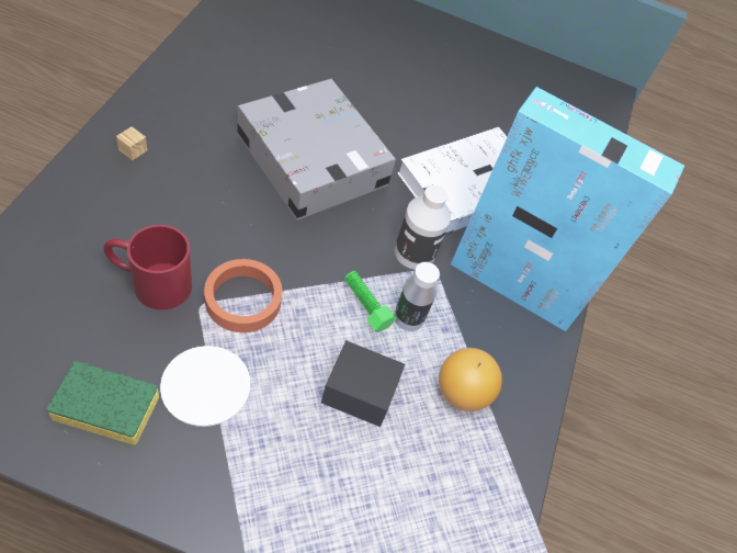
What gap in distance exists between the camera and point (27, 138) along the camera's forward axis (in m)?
1.903

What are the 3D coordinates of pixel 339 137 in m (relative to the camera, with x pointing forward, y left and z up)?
(1.058, 0.042, 0.202)

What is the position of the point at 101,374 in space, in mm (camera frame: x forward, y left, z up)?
(832, 301, -111)

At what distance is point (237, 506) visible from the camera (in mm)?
802

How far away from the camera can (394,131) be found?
3.840 ft

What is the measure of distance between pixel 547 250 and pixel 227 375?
1.404 feet

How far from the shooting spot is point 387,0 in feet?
4.468

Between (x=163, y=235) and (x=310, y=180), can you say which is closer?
(x=163, y=235)

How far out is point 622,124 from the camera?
127.6cm

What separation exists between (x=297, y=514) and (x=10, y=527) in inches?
33.50

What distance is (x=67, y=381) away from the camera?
822mm

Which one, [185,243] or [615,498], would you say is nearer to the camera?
[185,243]

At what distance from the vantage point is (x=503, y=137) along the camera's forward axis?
115.9cm

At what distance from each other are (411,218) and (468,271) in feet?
0.433

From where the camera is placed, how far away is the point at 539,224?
0.892 meters

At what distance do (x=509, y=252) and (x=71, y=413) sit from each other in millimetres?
561
